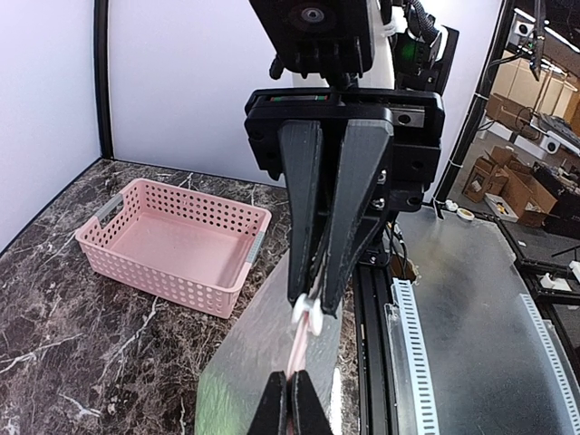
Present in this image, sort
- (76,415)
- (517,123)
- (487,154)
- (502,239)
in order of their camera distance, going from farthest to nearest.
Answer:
(487,154) → (502,239) → (517,123) → (76,415)

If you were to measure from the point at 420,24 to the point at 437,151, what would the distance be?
0.431 feet

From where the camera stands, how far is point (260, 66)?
0.688 m

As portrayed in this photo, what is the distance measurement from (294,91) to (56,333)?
48.4 cm

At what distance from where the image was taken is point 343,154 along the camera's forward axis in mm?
122

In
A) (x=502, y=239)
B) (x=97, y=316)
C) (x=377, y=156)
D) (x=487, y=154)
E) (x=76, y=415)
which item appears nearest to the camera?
(x=377, y=156)

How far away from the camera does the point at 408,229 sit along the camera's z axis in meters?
0.738

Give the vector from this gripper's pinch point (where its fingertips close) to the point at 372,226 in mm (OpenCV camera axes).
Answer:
(43, -50, 59)

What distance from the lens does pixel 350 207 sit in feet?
0.386

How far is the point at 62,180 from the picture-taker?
2.200ft

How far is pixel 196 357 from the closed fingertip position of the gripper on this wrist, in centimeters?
36.4

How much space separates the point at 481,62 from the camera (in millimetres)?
603

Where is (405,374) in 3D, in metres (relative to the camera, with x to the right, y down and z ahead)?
(0.193, 0.244, 0.419)

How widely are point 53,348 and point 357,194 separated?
19.06 inches

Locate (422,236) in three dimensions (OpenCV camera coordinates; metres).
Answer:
(0.352, 0.045, 0.724)

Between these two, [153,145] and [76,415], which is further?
[153,145]

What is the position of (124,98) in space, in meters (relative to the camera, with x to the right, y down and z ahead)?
(-0.453, -0.346, 0.769)

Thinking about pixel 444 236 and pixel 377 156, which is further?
pixel 444 236

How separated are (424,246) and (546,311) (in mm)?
387

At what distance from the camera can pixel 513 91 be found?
2.967 meters

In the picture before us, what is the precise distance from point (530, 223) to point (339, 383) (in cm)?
332.5

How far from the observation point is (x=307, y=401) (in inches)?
2.82

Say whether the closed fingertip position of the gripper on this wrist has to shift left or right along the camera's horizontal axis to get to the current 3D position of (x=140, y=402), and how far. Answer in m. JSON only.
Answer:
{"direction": "left", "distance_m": 0.188}

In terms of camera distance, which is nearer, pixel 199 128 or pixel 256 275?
pixel 256 275

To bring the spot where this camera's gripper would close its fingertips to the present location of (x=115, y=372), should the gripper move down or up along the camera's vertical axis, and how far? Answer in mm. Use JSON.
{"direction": "down", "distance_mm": 160}

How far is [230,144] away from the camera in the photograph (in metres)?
0.814

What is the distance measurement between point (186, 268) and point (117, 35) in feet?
2.180
